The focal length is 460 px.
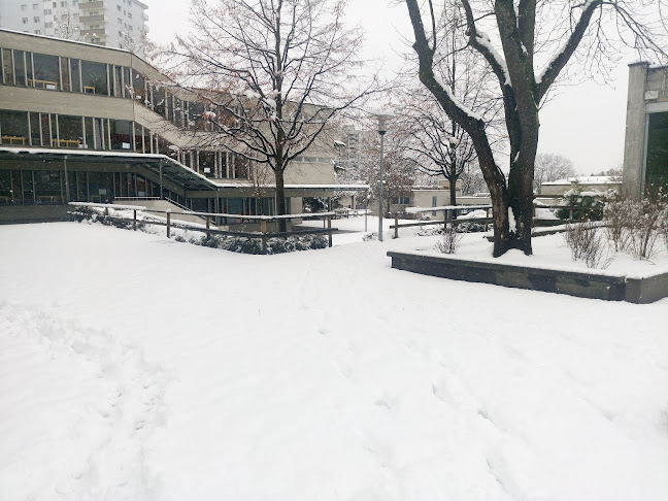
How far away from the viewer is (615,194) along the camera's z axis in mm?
13906

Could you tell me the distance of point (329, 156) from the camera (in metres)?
38.3

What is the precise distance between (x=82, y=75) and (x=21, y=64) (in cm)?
314

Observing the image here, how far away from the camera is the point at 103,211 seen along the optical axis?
21.5 metres

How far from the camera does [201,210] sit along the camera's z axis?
110 feet

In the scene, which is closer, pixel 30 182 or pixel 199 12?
pixel 199 12

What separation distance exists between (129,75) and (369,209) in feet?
125

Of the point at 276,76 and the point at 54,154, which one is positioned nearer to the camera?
the point at 276,76

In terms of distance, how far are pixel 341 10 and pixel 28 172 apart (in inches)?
840

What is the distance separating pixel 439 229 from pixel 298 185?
18.0 m

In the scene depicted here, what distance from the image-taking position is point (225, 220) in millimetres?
31922

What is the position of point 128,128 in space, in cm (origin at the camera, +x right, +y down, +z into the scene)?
(-1324, -786, 2933)

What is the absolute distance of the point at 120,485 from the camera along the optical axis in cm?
317

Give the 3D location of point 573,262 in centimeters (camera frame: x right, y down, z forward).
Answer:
(458, 23, 870)

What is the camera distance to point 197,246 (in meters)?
15.2

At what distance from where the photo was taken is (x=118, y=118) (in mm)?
28672

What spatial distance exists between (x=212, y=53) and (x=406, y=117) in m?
10.6

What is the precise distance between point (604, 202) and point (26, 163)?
29567 millimetres

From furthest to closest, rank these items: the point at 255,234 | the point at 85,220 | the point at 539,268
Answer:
the point at 85,220, the point at 255,234, the point at 539,268

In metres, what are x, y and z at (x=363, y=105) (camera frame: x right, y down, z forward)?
(1.10, -5.43, 17.09)

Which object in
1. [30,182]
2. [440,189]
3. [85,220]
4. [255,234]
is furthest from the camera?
[440,189]

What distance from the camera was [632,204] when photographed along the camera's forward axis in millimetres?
9812

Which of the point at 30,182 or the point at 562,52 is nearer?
the point at 562,52
